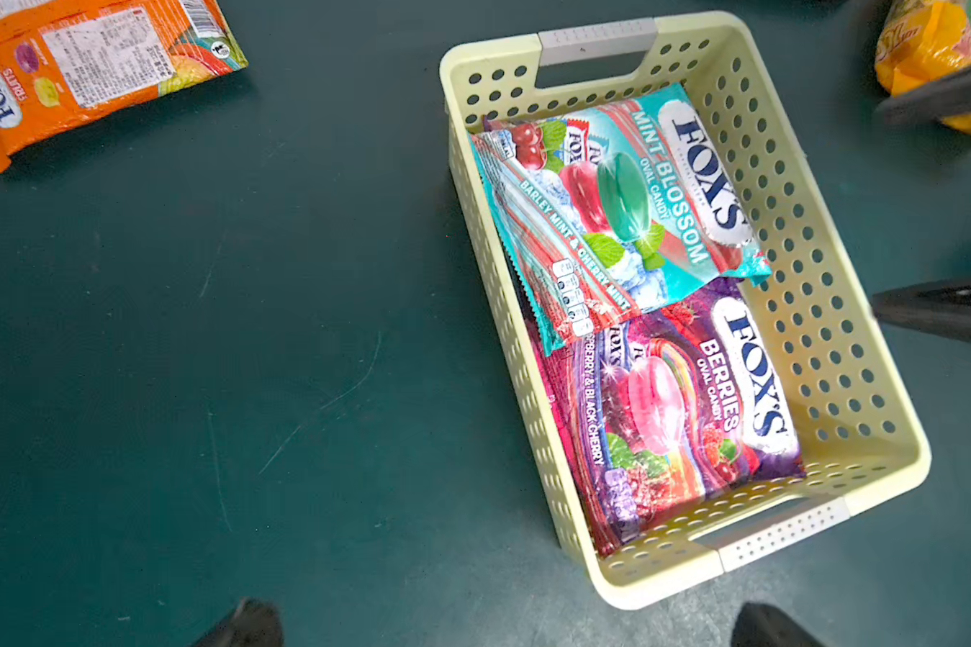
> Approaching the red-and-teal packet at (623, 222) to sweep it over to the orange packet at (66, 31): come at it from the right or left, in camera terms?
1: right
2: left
1
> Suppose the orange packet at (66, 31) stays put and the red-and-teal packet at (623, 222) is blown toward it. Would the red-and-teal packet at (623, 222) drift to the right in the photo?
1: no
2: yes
1
